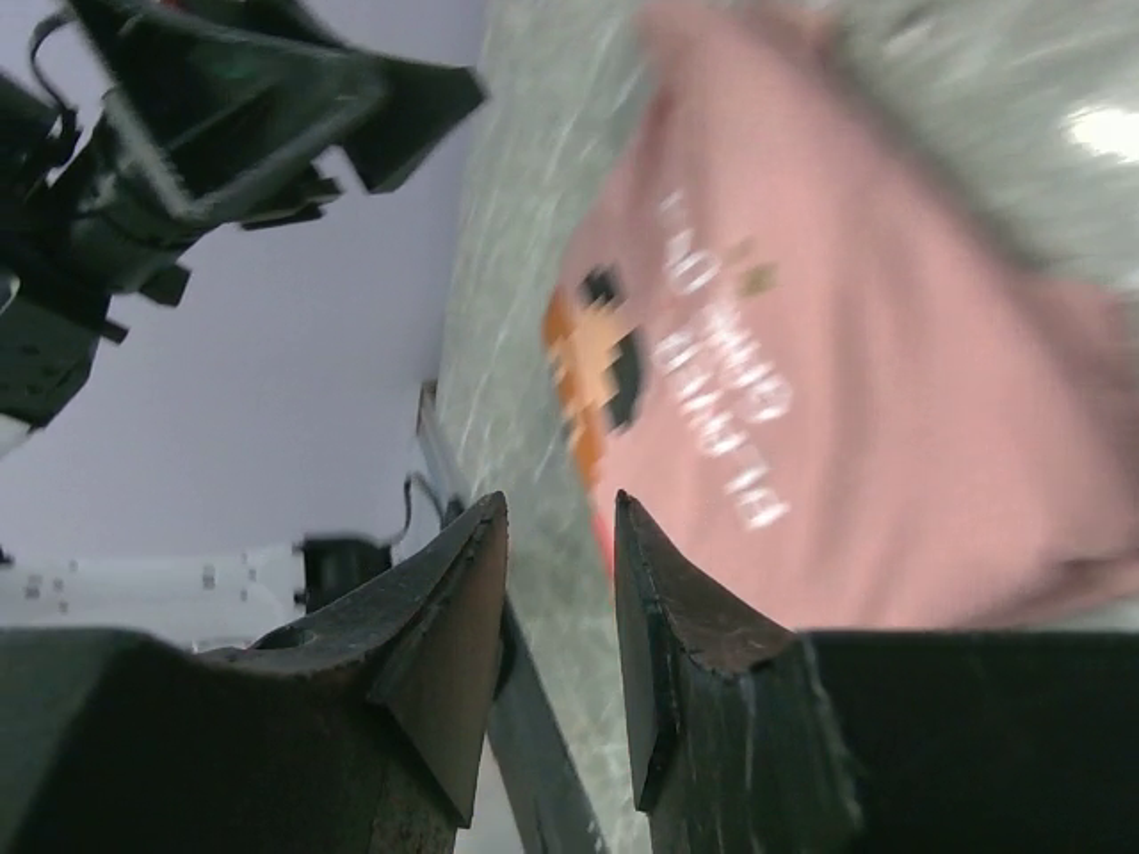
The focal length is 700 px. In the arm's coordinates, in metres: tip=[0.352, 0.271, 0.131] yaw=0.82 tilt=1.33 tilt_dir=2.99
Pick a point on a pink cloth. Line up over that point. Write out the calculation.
Pink cloth: at (876, 422)
Where the gripper would land: (891, 500)
Gap right in the image ~ -0.004 m
Gap up in the image ~ 0.021 m
Image right, in the arm's axes = (cos(yaw), sin(yaw)) = (cos(0.82), sin(0.82)) = (0.682, 0.731)
Image up, in the arm's axes = (-sin(yaw), cos(yaw)) = (-0.731, 0.682)
Move = gap right * image right + gap up * image up = -0.004 * (0.682, 0.731) + 0.021 * (-0.731, 0.682) = (-0.018, 0.011) m
Target = tip + move = (0.352, 0.271) + (-0.018, 0.011) = (0.334, 0.282) m
Length of the move = sqrt((-0.018)**2 + 0.011**2) = 0.021 m
Lined up before moving (within 0.02 m)? 0.021 >= 0.02, so no
